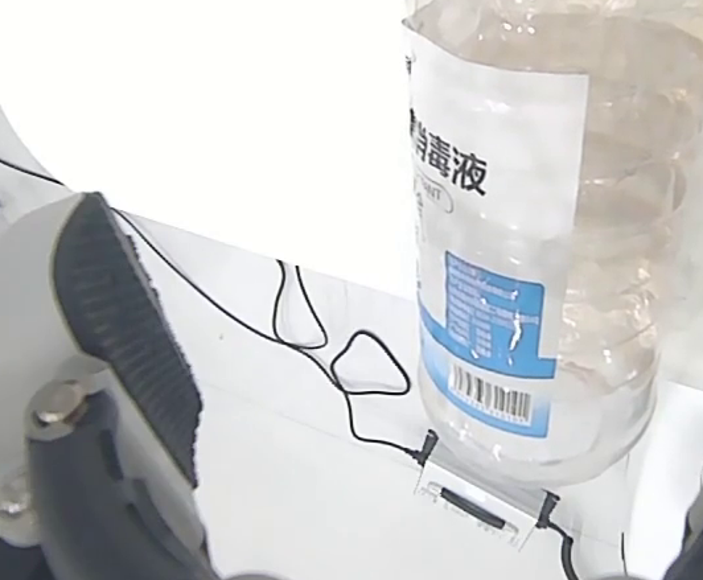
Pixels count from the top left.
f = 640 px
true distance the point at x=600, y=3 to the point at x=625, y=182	3.2 cm
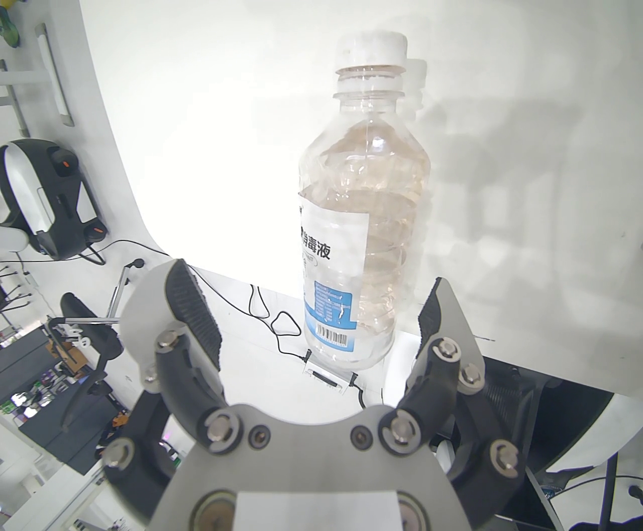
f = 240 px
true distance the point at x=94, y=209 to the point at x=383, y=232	196.5 cm
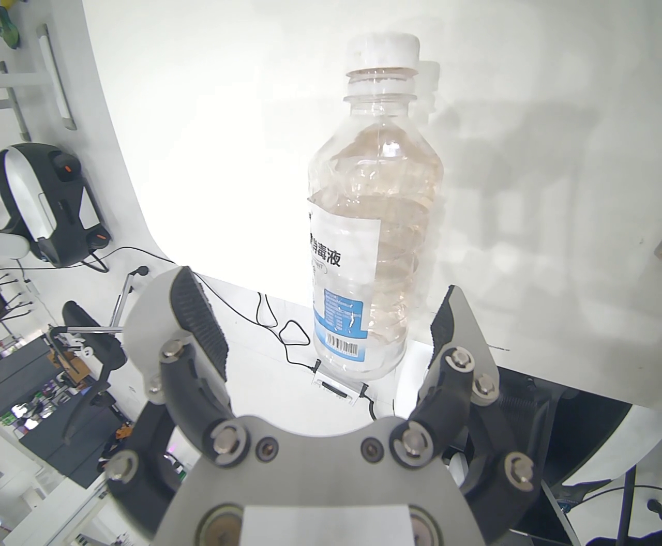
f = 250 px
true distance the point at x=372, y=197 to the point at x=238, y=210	15.2 cm
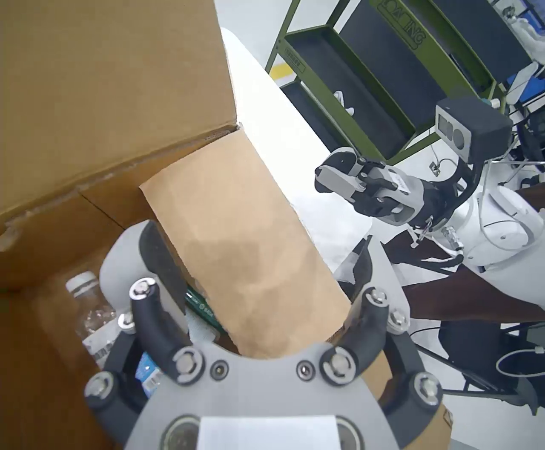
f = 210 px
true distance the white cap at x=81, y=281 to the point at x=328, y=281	30.0 cm
